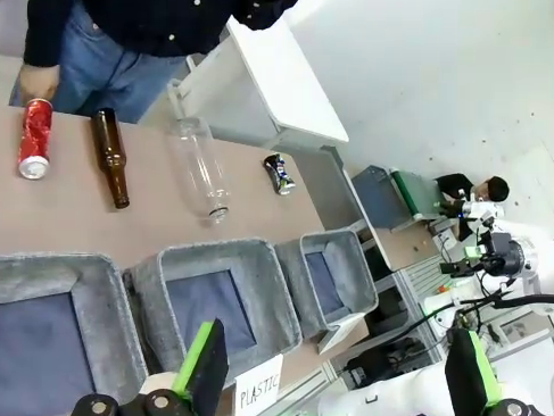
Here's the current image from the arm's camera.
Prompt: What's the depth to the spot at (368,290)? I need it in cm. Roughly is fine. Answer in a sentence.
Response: The camera is separated from the spot at (368,290) by 106 centimetres.

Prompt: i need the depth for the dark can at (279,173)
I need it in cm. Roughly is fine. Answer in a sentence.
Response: The picture puts the dark can at (279,173) at a depth of 111 centimetres.

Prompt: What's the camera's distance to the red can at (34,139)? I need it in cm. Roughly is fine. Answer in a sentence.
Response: Along the camera's viewing axis, the red can at (34,139) is 56 centimetres out.

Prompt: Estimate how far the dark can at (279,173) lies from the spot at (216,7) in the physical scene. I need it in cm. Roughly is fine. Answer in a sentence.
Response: The distance from the spot at (216,7) to the dark can at (279,173) is 49 centimetres.

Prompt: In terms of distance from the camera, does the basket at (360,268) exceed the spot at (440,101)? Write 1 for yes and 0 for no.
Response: 0

